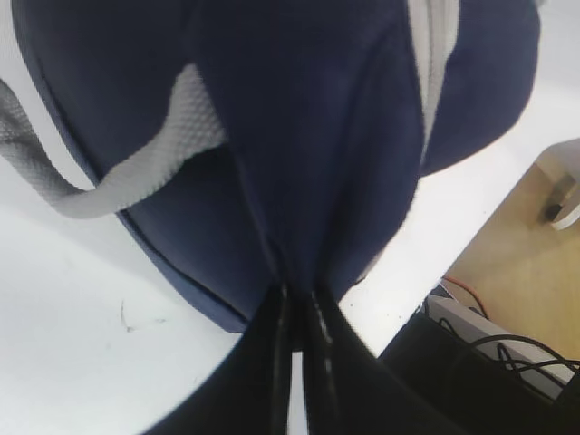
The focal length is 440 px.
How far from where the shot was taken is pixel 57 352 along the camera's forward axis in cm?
29.2

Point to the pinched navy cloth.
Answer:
(299, 227)

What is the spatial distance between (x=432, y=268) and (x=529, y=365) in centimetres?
36.1

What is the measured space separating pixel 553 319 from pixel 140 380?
1.272 m

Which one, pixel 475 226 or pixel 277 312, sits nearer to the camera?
pixel 277 312

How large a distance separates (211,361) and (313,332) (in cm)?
24.4

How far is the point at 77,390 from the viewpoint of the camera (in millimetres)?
294

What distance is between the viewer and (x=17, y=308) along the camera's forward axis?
28.9 cm

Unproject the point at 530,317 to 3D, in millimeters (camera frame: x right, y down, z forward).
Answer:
(656, 314, 1226)

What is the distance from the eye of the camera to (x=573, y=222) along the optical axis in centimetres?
124.7

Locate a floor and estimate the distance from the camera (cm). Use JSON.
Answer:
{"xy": [526, 273], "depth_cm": 123.1}

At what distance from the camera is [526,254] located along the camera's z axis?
1.236 m

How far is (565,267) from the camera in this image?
1266 millimetres

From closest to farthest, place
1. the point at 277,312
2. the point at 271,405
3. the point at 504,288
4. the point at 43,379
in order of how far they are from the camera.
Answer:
the point at 271,405 → the point at 277,312 → the point at 43,379 → the point at 504,288

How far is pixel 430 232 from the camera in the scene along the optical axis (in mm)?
360

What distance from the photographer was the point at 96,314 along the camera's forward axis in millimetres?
299

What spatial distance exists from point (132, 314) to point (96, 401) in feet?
0.194

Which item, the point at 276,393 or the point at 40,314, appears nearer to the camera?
the point at 276,393

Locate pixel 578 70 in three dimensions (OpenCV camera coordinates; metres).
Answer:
(0.260, -0.119, 0.404)
